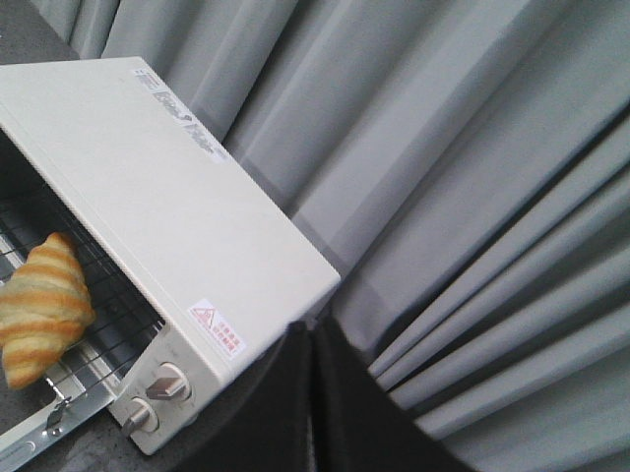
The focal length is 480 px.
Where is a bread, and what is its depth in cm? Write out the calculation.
Pixel: (46, 312)
Endpoints: (8, 282), (71, 344)
Size in pixels = sqrt((71 - 8)**2 + (344 - 282)**2) = 88 px
True size ~ 7.9 cm
Distance from the camera = focal length * true size / size in pixels = 480 * 7.9 / 88 = 43.1 cm
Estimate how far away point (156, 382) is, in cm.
40.0
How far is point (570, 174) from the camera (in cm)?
52.8
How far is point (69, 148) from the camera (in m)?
0.426
